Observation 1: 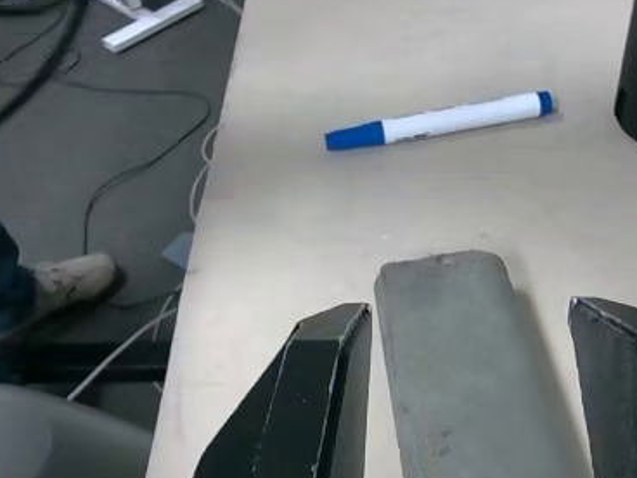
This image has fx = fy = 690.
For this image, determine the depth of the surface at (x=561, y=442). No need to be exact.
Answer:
It's about 233 mm away.
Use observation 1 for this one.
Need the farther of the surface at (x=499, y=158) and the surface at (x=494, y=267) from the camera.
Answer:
The surface at (x=499, y=158) is further away.
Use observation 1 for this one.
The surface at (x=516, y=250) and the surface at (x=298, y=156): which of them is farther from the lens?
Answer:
The more distant is the surface at (x=298, y=156).
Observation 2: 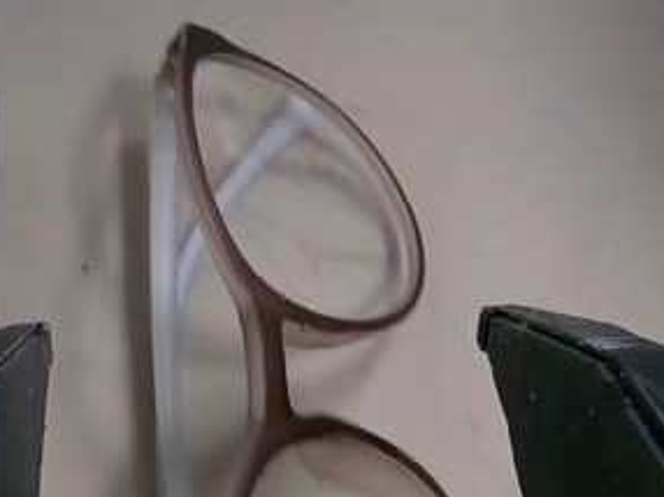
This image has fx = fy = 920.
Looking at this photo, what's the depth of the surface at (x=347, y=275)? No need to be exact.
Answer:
Estimated at 147 mm.
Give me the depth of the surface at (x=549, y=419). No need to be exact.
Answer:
It's about 101 mm away.
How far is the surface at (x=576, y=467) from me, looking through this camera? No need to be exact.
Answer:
90 mm, roughly.
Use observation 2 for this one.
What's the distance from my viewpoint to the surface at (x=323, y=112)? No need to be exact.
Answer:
163 mm, roughly.
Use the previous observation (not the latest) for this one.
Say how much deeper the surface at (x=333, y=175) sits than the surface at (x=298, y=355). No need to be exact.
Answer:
The surface at (x=333, y=175) is 269 mm farther back.
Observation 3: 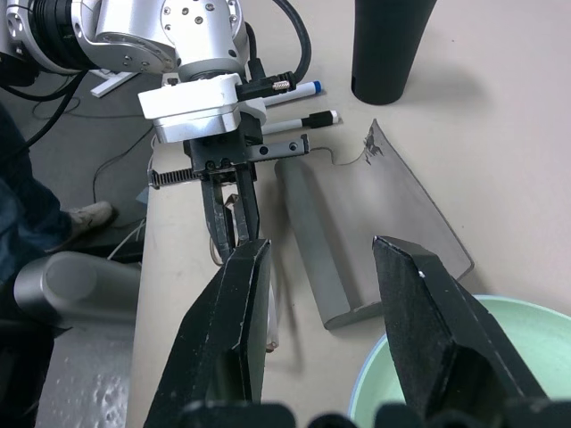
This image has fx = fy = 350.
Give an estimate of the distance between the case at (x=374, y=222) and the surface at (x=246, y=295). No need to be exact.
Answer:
Just about 235 mm.
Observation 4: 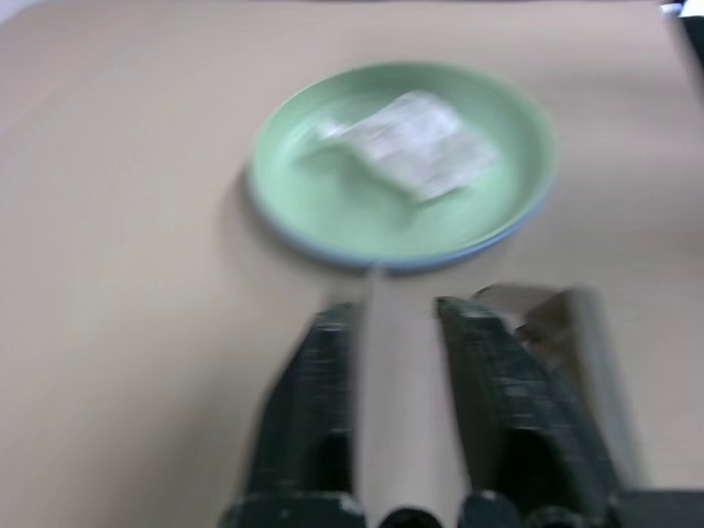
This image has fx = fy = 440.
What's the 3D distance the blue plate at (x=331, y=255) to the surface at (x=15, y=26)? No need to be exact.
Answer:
Roughly 502 mm.
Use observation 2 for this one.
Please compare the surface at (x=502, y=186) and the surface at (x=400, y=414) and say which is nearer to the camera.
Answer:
I'd say the surface at (x=400, y=414).
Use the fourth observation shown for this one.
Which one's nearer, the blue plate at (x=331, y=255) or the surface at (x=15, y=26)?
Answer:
The blue plate at (x=331, y=255), it seems.
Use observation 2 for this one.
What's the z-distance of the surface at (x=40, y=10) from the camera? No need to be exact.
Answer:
Close to 162 mm.
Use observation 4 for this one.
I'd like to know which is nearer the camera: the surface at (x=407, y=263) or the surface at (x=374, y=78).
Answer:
the surface at (x=407, y=263)
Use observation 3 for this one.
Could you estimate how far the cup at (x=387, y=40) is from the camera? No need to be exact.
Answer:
It's about 303 mm away.
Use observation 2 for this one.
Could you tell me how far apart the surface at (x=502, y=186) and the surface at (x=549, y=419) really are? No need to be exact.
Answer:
68 mm
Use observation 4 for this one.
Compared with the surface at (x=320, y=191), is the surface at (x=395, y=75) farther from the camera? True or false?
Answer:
True
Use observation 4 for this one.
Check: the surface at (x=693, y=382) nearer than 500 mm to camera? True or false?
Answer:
True
